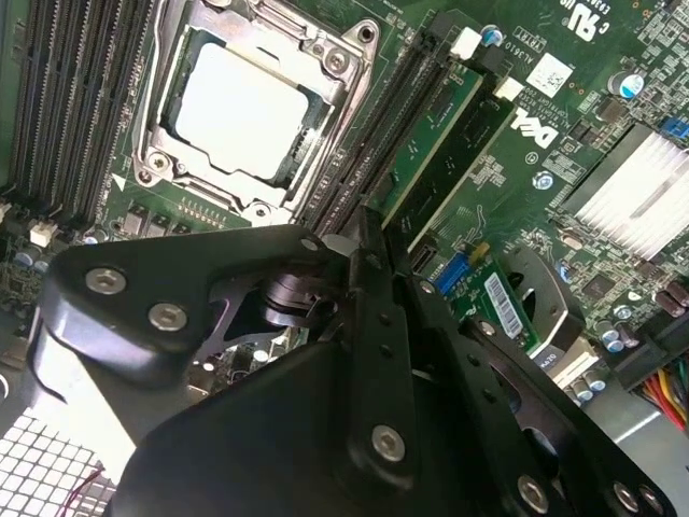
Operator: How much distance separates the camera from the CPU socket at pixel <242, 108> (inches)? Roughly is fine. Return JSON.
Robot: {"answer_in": 6}
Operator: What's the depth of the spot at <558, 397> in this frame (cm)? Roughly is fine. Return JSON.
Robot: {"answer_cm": 10}
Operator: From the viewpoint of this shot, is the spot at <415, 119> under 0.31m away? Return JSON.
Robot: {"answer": true}
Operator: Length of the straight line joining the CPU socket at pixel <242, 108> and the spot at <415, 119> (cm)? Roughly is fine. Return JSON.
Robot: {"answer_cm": 7}
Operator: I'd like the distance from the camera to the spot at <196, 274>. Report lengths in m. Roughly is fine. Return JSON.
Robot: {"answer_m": 0.09}
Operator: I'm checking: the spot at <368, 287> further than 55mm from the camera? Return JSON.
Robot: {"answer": true}
